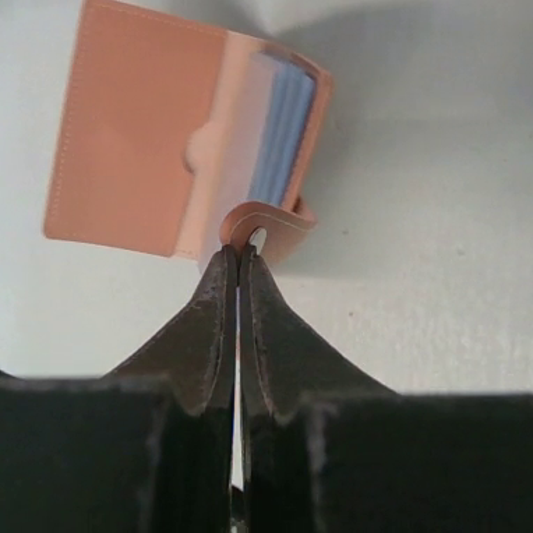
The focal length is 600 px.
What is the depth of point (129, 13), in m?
0.235
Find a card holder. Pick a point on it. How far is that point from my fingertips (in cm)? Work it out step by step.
Where the fingertips would meet: pixel (238, 266), depth ≈ 14.9 cm
Card holder: pixel (163, 106), depth ≈ 25.0 cm
Forward = object depth − fingertip depth = 25.0 − 14.9 = 10.1 cm
Right of the fingertips ≈ -3.2 cm
Down from the fingertips ≈ -5.5 cm
Distance = √(forward² + right² + down²) = √(10.1² + (-3.2)² + (-5.5)²) = 11.9 cm
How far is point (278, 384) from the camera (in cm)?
7.3
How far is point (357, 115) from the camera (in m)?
0.233
